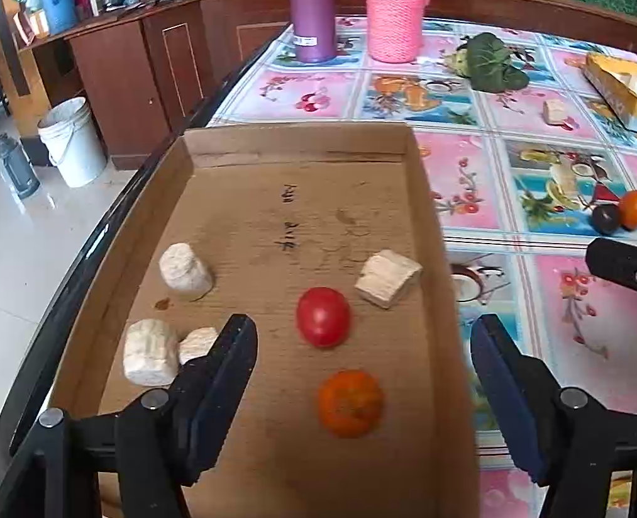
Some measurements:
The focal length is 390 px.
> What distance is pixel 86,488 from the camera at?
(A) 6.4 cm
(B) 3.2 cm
A
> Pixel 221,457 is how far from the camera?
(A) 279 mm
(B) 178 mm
B
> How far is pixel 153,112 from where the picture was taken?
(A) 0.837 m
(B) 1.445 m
B
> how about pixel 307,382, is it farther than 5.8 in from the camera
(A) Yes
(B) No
A
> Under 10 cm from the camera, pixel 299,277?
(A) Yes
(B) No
B
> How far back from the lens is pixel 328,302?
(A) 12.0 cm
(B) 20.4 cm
B
